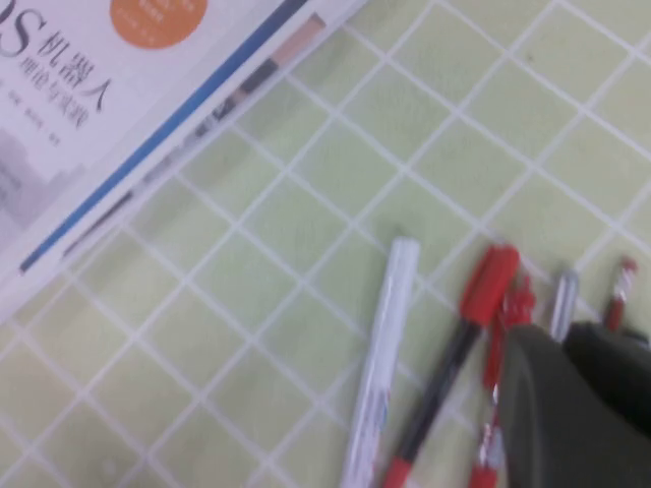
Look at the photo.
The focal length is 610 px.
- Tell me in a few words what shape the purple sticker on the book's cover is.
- It's orange, not purple, and round.
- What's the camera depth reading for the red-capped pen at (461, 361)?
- Looks like 29.0 cm.
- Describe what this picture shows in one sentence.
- Several pens lie on a pale green surface with a white grid pattern, with a book at the upper left and a dark, blurry object at the lower right.
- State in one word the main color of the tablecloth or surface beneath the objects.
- Green
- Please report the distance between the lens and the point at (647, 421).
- The camera is 9.6 cm from the point at (647, 421).
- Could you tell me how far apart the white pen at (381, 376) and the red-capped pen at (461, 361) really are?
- They're about 3.8 cm apart.
